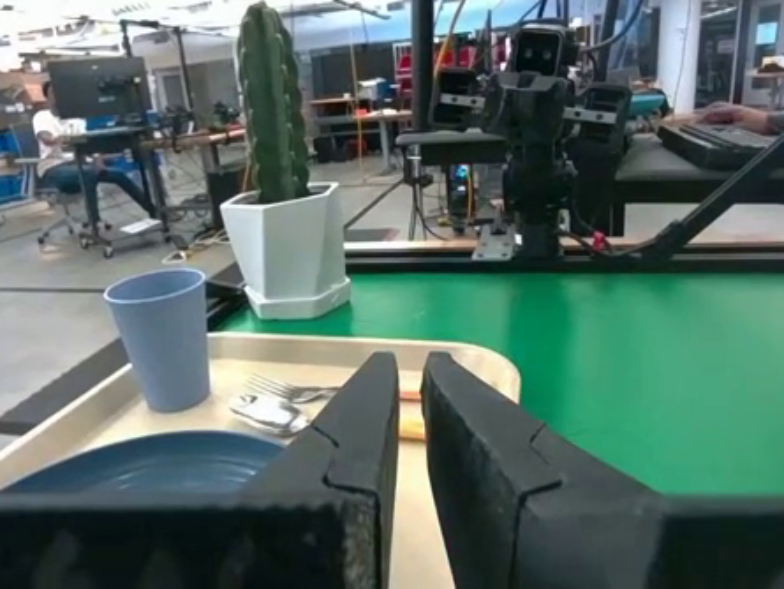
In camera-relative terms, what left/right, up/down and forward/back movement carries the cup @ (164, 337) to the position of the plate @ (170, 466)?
3.2 cm to the right, 7.8 cm down, 8.4 cm back
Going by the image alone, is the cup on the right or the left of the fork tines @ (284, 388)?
left
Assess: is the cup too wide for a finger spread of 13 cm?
nope
